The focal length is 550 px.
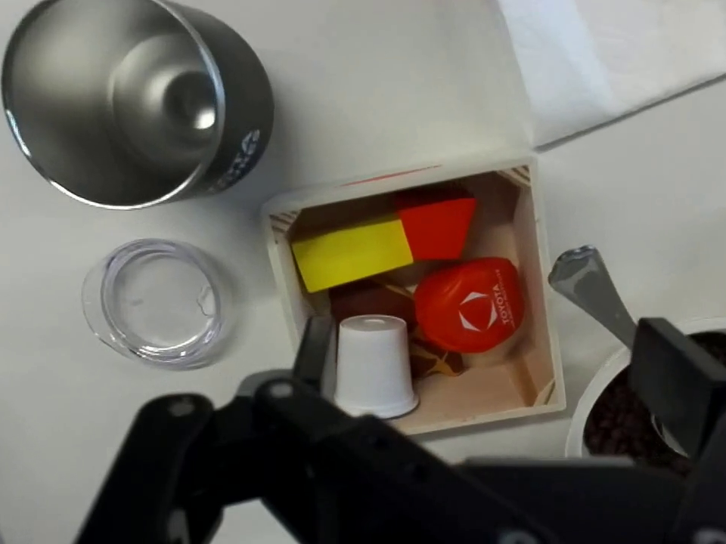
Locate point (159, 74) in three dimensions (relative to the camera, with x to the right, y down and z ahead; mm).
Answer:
(-101, -98, 278)

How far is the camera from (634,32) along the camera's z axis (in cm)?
28.2

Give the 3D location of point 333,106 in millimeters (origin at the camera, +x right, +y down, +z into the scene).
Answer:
(-16, -91, 305)

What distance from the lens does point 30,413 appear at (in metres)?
0.364

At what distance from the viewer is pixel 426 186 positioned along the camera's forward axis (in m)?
0.296

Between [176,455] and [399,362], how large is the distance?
21.6 centimetres

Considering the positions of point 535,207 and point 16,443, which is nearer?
point 535,207

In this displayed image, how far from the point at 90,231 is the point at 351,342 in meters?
0.169

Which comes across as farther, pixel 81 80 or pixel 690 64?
pixel 690 64

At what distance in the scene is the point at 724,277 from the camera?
1.048ft

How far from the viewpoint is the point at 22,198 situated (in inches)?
12.86

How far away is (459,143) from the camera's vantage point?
0.306 metres

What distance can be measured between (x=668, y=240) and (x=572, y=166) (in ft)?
0.237

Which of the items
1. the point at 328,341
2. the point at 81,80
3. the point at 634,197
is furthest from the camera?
the point at 634,197

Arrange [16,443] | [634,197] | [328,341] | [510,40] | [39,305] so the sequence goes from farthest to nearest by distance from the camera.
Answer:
[16,443] > [39,305] > [634,197] > [510,40] > [328,341]

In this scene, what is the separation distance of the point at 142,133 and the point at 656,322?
24.4 centimetres

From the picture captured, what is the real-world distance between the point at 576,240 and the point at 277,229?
170 mm

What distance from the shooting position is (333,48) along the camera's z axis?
29.6cm

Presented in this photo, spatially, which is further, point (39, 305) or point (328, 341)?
point (39, 305)

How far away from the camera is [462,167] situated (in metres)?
0.270

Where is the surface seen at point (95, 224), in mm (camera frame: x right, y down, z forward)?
(-156, -28, 329)

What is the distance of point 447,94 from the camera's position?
11.80 inches

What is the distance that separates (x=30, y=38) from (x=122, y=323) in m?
0.184
